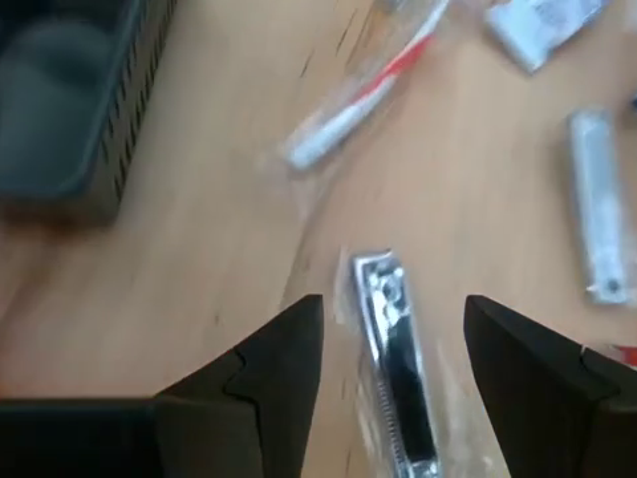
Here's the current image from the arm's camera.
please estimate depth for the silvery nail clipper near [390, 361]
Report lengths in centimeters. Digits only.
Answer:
14.0
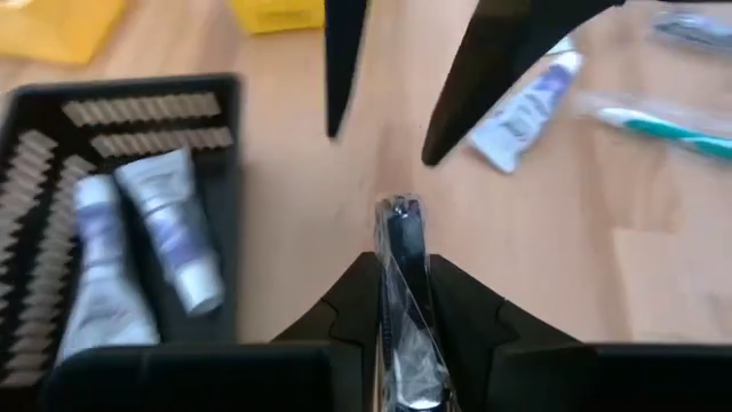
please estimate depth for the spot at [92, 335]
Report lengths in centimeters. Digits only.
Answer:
16.6
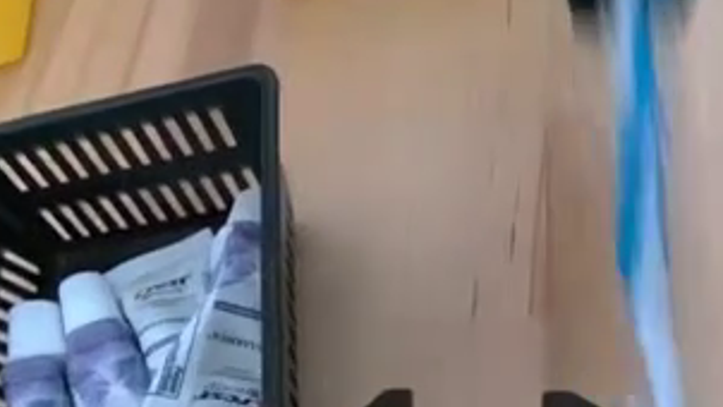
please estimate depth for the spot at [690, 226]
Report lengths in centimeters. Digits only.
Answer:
22.0
